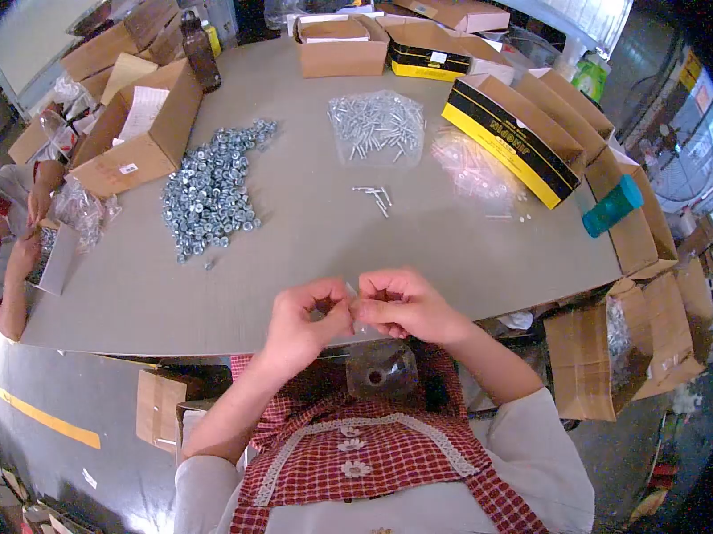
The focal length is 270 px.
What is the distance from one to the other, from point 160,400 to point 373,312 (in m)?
0.963

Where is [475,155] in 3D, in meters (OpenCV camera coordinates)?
(0.229, -0.211, 0.453)

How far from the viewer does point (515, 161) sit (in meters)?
0.432

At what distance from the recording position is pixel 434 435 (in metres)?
0.244

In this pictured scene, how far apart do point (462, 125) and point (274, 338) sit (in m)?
0.510

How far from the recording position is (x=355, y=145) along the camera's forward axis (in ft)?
1.533

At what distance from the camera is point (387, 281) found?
11.31 inches

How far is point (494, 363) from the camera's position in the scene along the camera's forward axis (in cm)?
31.7

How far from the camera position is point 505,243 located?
419mm

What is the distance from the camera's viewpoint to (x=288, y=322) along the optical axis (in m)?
0.262

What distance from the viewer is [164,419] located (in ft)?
2.286

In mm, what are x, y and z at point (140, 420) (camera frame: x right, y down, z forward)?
(-809, 594, 670)

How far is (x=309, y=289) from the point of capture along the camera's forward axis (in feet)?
0.925

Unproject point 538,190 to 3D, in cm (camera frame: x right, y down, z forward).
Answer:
(35.2, -14.6, 42.6)
